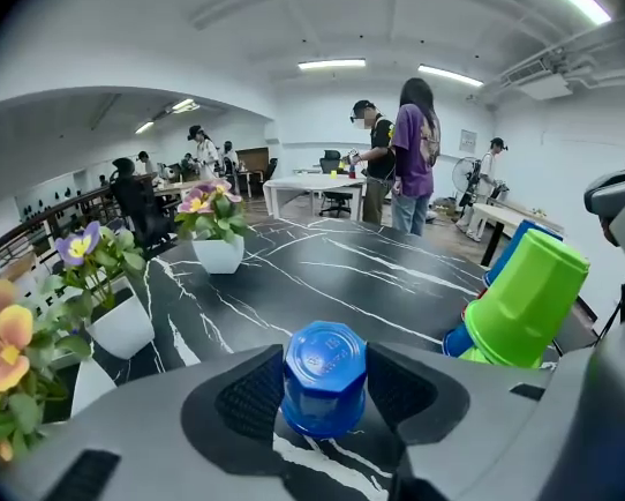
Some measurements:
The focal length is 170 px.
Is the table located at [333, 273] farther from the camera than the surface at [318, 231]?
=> Nope.
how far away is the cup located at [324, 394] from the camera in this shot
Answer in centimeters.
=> 7.1 cm.
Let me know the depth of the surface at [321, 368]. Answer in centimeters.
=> 7.8 cm.
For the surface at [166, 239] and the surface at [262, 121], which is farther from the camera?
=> The surface at [262, 121].
